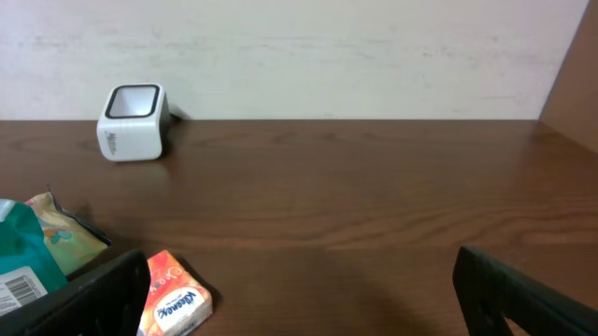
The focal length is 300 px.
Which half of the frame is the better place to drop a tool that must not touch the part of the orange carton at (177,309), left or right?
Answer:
right
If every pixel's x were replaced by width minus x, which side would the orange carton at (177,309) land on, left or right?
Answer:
right
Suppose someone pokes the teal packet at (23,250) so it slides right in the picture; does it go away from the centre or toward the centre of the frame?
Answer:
toward the centre
